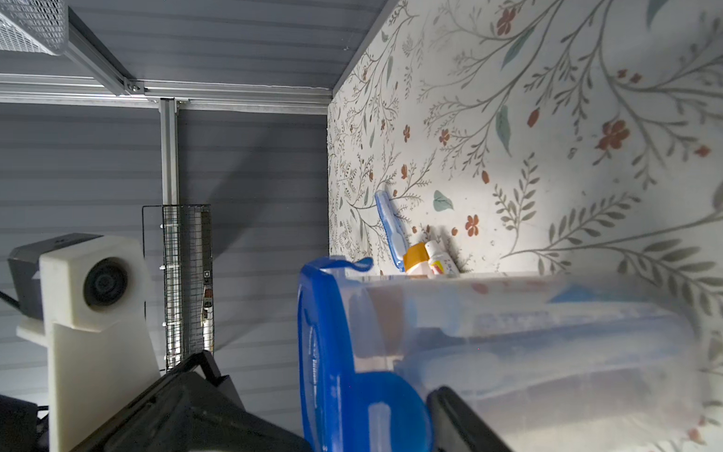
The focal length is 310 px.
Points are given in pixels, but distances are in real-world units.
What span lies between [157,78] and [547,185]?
746 millimetres

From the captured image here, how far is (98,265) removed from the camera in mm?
114

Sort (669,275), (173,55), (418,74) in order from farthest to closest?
(173,55) → (418,74) → (669,275)

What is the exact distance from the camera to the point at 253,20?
46.4 centimetres

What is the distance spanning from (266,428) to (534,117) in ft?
0.70

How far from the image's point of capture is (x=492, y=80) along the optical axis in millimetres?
241

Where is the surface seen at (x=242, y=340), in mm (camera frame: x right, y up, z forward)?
(-302, -265, 746)

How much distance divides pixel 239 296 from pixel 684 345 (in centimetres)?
74.7

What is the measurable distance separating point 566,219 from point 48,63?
848mm

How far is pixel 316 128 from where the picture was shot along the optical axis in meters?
0.79

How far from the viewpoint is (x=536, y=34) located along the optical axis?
8.12 inches

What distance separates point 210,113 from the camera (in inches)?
27.84

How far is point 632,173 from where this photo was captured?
16.3 cm

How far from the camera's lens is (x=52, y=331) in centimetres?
10.6

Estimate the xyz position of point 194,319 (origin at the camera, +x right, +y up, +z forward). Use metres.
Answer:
(-0.394, -0.204, 0.682)

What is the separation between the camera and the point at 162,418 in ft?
0.24

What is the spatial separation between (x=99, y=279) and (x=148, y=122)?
0.72 meters

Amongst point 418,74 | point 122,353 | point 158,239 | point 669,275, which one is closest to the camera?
point 122,353

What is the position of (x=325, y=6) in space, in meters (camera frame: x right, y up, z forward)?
(-0.056, 0.297, 0.451)

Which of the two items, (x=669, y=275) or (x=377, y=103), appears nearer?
(x=669, y=275)

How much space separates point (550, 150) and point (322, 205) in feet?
2.08

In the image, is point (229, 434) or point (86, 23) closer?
point (229, 434)

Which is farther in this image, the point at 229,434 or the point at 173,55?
the point at 173,55
